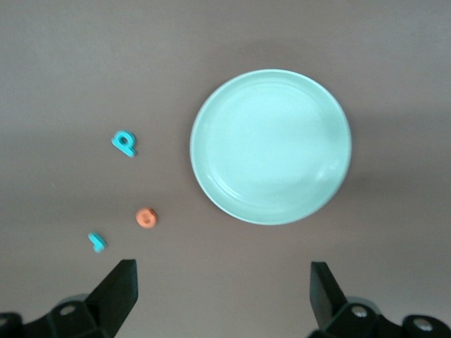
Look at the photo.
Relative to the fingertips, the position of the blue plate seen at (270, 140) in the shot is higher.
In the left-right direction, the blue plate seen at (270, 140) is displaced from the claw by 45 mm to the right.
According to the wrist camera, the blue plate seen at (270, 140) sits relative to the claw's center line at 60 mm up.
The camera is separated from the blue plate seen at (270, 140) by 385 mm.
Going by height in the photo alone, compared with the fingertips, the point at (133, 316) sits lower.
